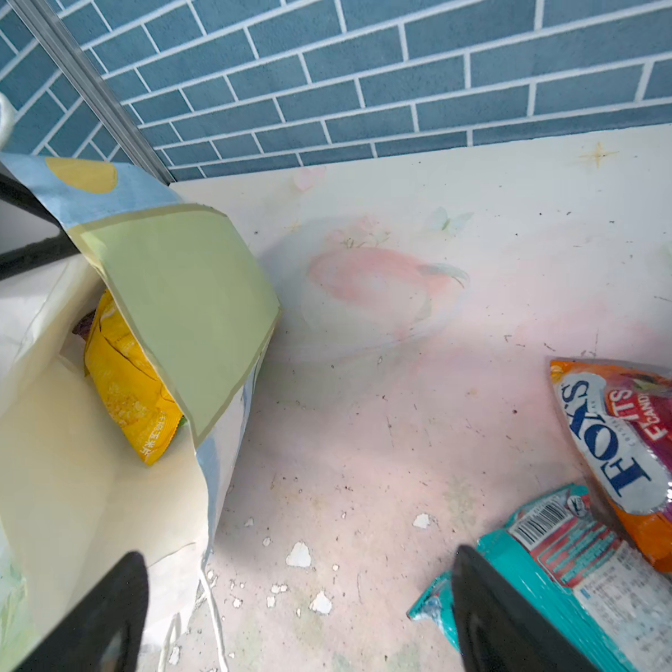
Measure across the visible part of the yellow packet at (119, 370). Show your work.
Physical size ≈ 12.3 cm
Edge pixels: (92, 324), (166, 448)
Size in the image = √((166 − 92)² + (448 − 324)²) = 144 px
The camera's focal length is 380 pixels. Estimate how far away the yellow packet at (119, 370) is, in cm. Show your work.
Distance = focal length × physical size ÷ size in the image = 380 × 12.3 ÷ 144 = 32.5 cm
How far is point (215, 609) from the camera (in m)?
0.31
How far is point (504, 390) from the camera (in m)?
0.30
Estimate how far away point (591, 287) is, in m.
0.32
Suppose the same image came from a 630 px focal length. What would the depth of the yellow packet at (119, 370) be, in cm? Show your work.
Distance = focal length × physical size ÷ size in the image = 630 × 12.3 ÷ 144 = 53.8 cm
